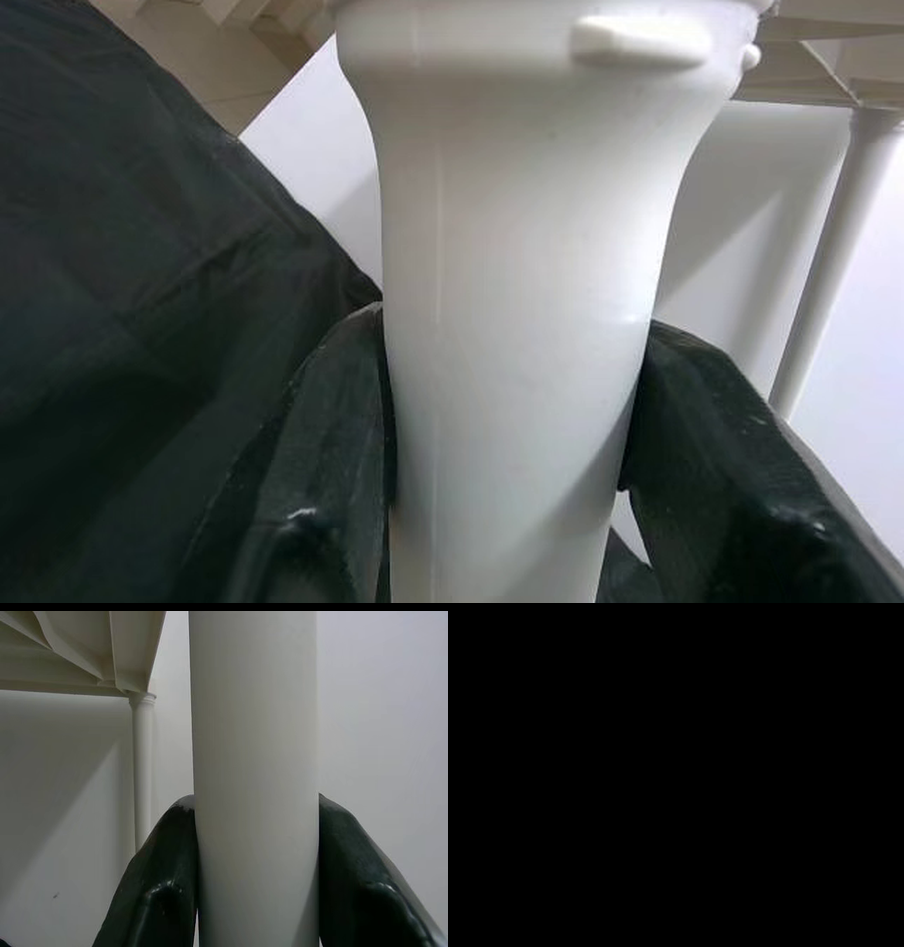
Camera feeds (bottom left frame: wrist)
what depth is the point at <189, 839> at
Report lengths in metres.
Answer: 0.068 metres.
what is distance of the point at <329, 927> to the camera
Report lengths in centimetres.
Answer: 6.6 centimetres.
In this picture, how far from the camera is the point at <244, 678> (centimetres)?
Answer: 6.3 centimetres.
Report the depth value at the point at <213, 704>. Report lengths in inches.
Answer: 2.6 inches.
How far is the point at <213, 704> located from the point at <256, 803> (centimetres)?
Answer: 2.5 centimetres.
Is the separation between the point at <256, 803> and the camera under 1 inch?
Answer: No.
